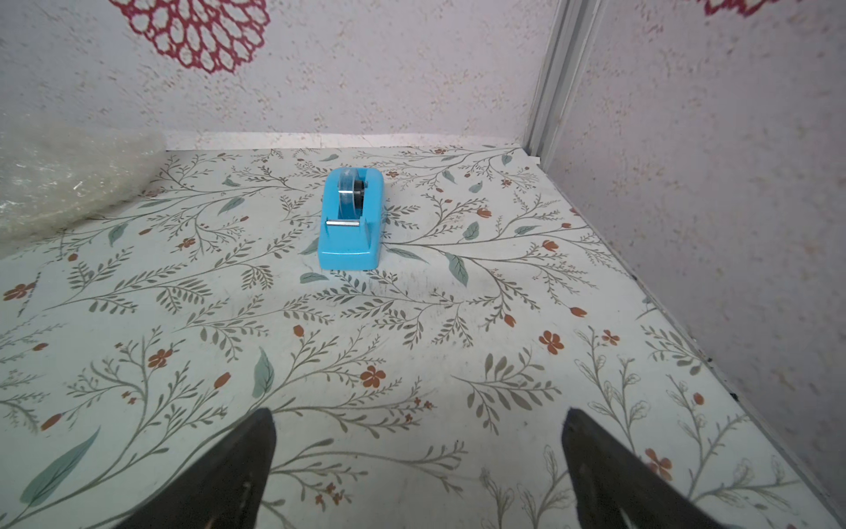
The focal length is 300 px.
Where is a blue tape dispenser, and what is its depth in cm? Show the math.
Position in the image: (348, 188)
Endpoints: (348, 269), (354, 168)
Span in the image = sqrt((354 - 348)^2 + (269 - 168)^2) = 101 px
Actual span: about 8.7 cm
Distance = focal length * actual span / span in the image = 300 * 8.7 / 101 = 25.8 cm
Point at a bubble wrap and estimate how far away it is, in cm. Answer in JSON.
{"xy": [68, 169], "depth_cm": 26.3}
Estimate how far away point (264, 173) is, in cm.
35.9
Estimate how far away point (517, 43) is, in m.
0.41
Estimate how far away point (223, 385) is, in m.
0.18
